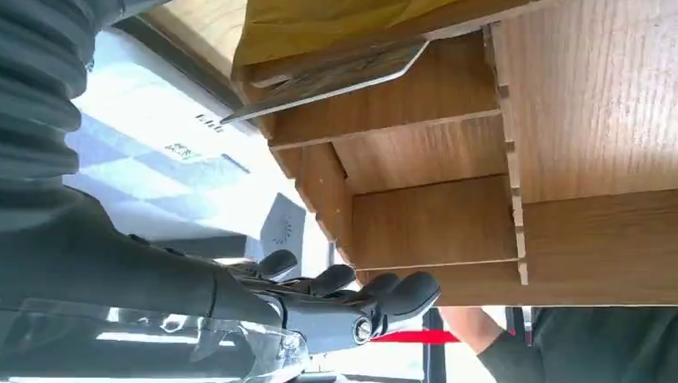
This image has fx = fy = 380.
Query: Need the farther of the surface at (486, 61) and the surface at (326, 249) from the camera.
Result: surface at (326, 249)
Query: the depth at the surface at (628, 341), in inches? Number only.
Result: 26
Query: The surface at (499, 132) vs the surface at (659, 361), which is nearer the lens?
Result: surface at (499, 132)
